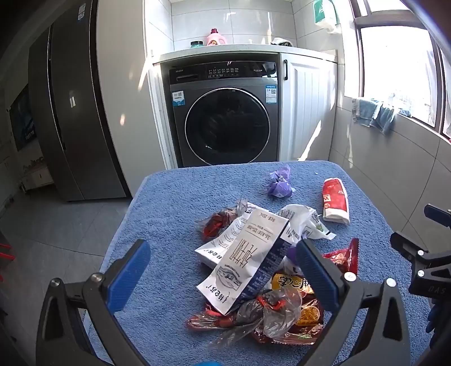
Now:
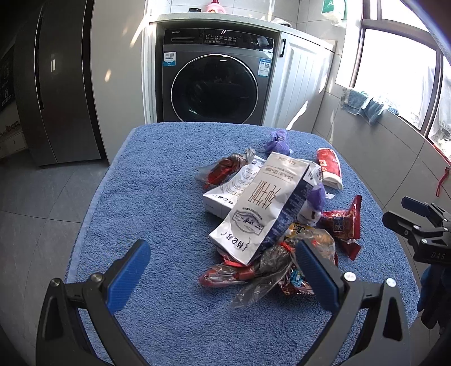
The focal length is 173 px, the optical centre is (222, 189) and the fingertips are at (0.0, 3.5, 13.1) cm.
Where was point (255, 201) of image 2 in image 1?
[234, 259]
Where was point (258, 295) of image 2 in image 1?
[231, 341]
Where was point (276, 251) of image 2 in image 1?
[251, 305]
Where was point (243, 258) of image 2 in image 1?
[222, 309]
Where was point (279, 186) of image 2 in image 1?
[256, 246]
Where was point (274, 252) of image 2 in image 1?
[249, 306]
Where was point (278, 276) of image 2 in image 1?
[251, 327]
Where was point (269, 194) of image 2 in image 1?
[246, 254]
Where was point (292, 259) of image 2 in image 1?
[263, 314]
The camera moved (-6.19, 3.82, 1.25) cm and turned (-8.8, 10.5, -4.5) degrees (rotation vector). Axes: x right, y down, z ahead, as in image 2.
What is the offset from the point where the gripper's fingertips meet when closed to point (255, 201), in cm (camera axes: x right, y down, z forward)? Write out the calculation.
Same point in image 1: (234, 259)
Lens distortion: small
Corrected for the turn = (234, 259) rotated by (8.8, -10.5, 4.5) degrees = (198, 229)
Shift in x = 198 - 255 = -57 px
Pixels from centre = 198 - 222 = -24 px
Depth = (focal length · move right - pixels from centre · move ahead) / shift = (173 · (-6.19) - (-24) · 1.25) / (-57) = (-1070.87 - (-30)) / (-57) = -1040.87 / (-57) = 18.3 cm
Right of the camera = (x - centre x) · depth / focal length = (255 - 222) · 18.3 / 173 = 3.5 cm
Down from the camera = (y - centre y) · depth / focal length = (201 - 189) · 18.3 / 173 = 1.3 cm
Offset = (right, down, depth) - fingertips = (3.5, 1.3, 18.3) - (0.0, 3.5, 13.1) = (3.5, -2.2, 5.2) cm
Between the fingers? no
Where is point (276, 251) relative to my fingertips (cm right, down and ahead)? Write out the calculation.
Same point in image 1: (251, 305)
Lens distortion: large, but it has little effect on this depth
Corrected for the turn = (251, 305) rotated by (8.8, -10.5, 4.5) degrees = (211, 270)
Shift in x = 211 - 276 = -65 px
Pixels from centre = 211 - 222 = -11 px
Depth = (focal length · move right - pixels from centre · move ahead) / shift = (173 · (-6.19) - (-11) · 1.25) / (-65) = (-1070.87 - (-13.75)) / (-65) = -1057.12 / (-65) = 16.3 cm
Right of the camera ≈ 5.5 cm
Down from the camera ≈ 6.3 cm
Offset = (right, down, depth) - fingertips = (5.5, 6.3, 16.3) - (0.0, 3.5, 13.1) = (5.5, 2.8, 3.2) cm
Between the fingers? no
